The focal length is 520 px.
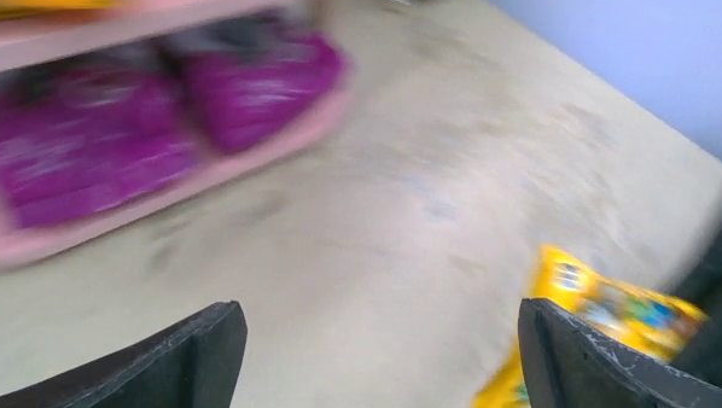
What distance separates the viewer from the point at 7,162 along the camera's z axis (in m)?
0.359

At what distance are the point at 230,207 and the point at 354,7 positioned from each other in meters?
0.340

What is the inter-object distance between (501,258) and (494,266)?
0.012 m

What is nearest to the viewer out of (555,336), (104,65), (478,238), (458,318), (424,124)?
(555,336)

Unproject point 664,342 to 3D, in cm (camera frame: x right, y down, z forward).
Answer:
(11.5, 5.2, 18.4)

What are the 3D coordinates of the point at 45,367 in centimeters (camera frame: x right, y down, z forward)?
(-21.3, 11.1, 36.7)

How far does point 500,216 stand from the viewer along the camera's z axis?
50.6cm

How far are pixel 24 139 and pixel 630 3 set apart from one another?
2.217 ft

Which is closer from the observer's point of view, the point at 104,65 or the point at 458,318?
the point at 104,65

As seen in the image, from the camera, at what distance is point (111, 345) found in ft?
1.251

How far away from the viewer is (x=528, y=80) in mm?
643

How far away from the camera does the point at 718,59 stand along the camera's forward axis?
1.968 ft

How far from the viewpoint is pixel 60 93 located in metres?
0.378

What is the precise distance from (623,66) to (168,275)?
24.84 inches

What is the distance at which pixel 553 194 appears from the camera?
53.5 centimetres

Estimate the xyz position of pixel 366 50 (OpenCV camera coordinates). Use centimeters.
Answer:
(0.8, -18.1, 62.2)

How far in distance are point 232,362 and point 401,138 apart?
1.409 ft

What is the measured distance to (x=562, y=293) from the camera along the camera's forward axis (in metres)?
0.171

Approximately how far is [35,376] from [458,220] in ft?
1.158

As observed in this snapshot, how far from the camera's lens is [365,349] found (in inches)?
15.97

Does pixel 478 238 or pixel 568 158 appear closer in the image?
pixel 478 238

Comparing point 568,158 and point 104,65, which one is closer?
point 104,65

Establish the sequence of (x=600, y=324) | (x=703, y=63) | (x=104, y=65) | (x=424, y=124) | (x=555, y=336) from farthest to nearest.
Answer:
(x=703, y=63) > (x=424, y=124) > (x=104, y=65) > (x=600, y=324) > (x=555, y=336)
